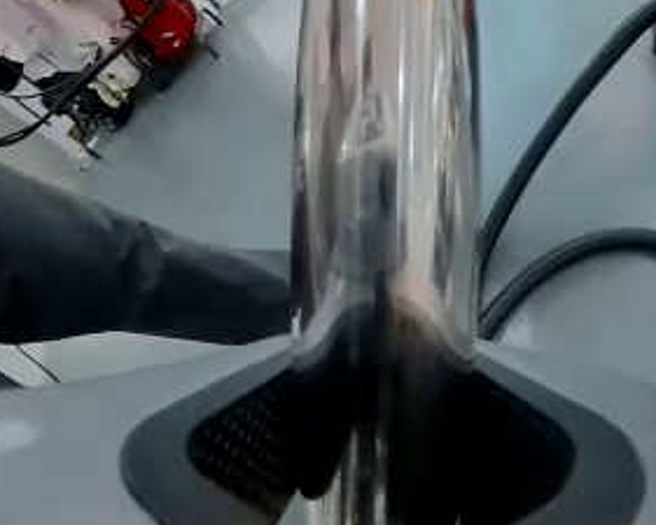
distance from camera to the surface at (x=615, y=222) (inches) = 19.8
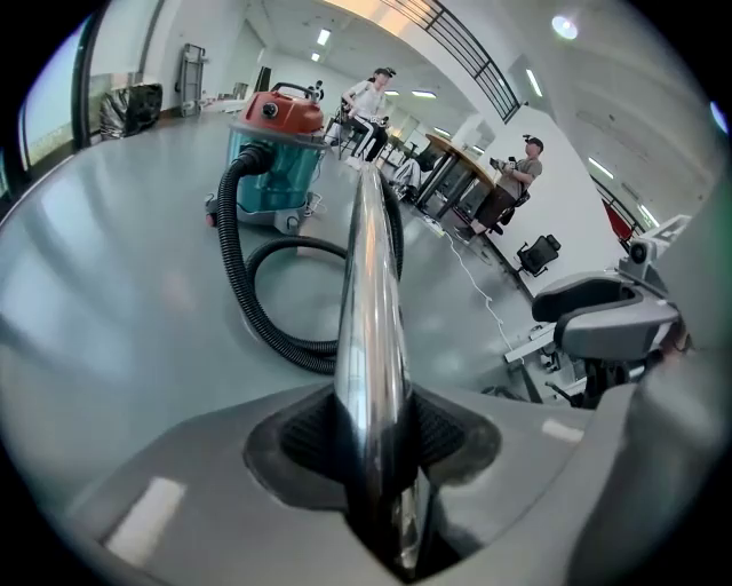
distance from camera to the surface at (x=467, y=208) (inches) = 131.9
